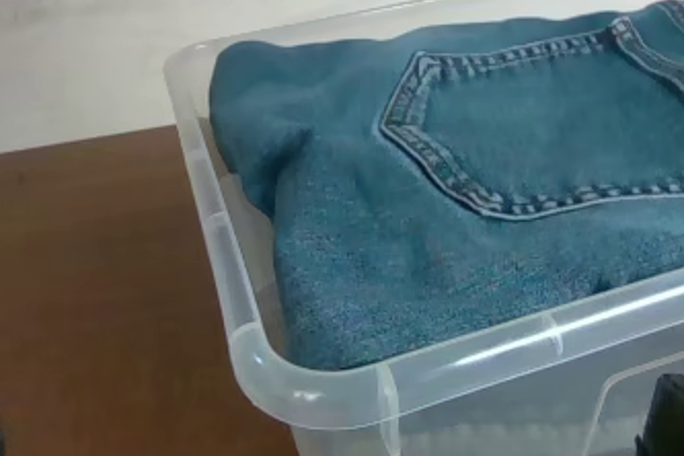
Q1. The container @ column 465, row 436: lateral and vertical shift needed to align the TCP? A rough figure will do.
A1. 1 in to the right and 3 in down

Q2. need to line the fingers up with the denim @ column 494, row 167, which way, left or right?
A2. Right

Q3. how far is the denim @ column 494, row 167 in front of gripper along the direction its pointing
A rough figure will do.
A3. 7 in

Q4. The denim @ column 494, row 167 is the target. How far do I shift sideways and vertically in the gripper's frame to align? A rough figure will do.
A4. 3 in to the right and 2 in down

